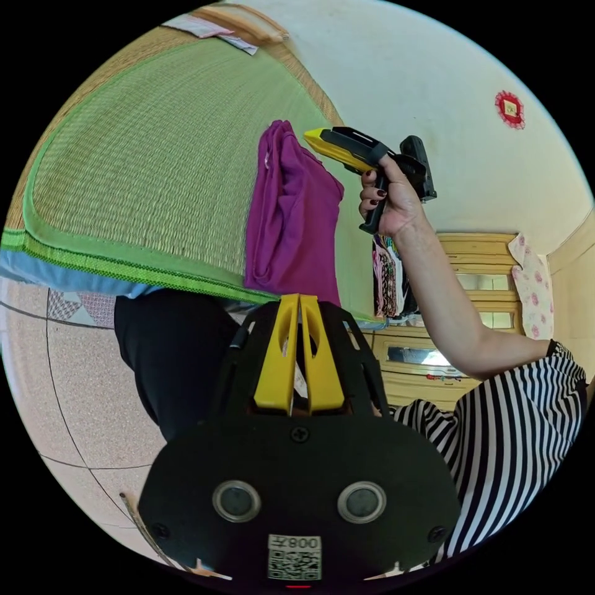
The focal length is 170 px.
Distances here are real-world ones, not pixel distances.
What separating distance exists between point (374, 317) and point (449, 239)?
1706 mm

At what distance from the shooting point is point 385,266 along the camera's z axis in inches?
43.87

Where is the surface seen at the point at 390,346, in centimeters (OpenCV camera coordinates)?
(111.9, 52.9, 195.8)

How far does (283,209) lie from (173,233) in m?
0.18

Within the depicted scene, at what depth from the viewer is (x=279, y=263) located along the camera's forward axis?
26.6 cm

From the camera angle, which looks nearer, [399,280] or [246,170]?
[246,170]

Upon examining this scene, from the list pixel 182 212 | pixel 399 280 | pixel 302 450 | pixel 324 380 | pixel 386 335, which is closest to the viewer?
pixel 302 450

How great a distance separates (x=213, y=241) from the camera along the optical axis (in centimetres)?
19.8

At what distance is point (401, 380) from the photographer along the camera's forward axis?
178.9cm

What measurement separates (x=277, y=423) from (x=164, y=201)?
23.1cm

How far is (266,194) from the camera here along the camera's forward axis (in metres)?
0.26

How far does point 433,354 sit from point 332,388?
2.29 metres

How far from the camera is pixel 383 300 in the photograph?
110.3 cm

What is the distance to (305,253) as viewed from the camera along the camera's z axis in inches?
13.83

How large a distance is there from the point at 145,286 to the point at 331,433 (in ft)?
0.70

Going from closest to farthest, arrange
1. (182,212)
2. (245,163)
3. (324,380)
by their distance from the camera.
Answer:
(324,380) → (182,212) → (245,163)

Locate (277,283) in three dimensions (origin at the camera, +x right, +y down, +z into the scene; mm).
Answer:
(-36, -32, 270)

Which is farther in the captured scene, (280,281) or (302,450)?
(280,281)

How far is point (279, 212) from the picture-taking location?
0.892ft

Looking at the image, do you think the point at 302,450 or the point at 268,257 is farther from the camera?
the point at 268,257

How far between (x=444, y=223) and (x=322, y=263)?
2.21m

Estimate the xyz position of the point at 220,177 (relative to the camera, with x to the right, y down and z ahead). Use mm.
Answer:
(-117, -184, 199)

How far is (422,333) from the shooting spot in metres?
1.76
